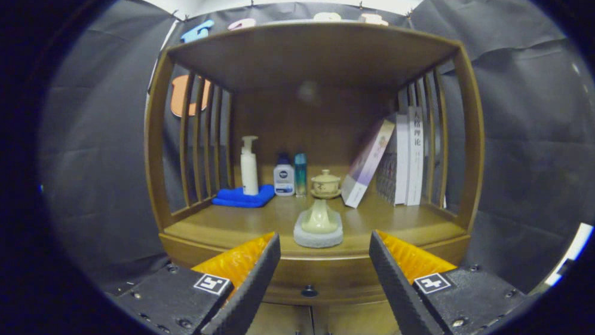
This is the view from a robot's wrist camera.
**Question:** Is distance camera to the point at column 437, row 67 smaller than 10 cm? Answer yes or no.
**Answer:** No

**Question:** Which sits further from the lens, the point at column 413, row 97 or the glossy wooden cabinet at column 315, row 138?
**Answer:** The glossy wooden cabinet at column 315, row 138 is further away.

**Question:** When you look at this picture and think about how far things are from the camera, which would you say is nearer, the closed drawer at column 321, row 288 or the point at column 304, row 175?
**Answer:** It's the closed drawer at column 321, row 288.

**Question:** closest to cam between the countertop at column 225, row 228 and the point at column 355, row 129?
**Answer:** The countertop at column 225, row 228 sits closer.

